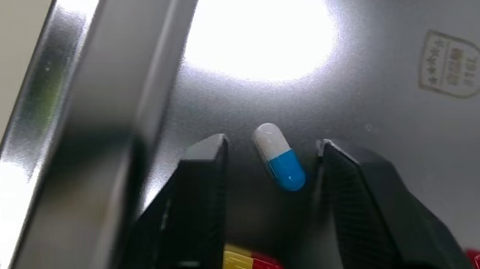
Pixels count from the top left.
- est. length of the capsule at x=280, y=157: 22mm
- lens-to-capsule at x=280, y=157 distance: 106mm
